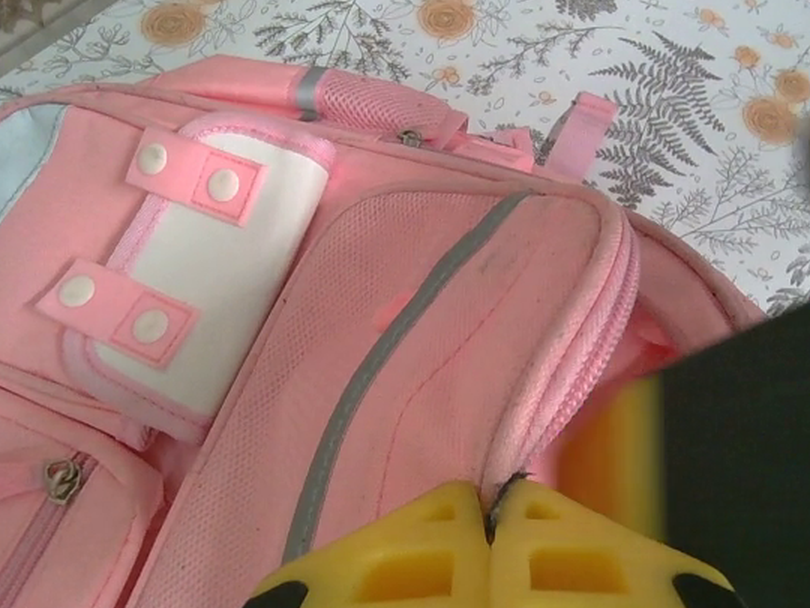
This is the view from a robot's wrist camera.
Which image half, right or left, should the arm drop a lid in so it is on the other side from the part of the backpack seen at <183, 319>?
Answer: right
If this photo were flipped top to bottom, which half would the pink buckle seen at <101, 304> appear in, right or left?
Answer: left
